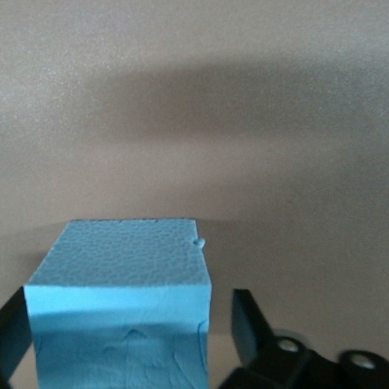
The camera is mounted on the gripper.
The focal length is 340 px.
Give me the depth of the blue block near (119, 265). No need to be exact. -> 4 inches
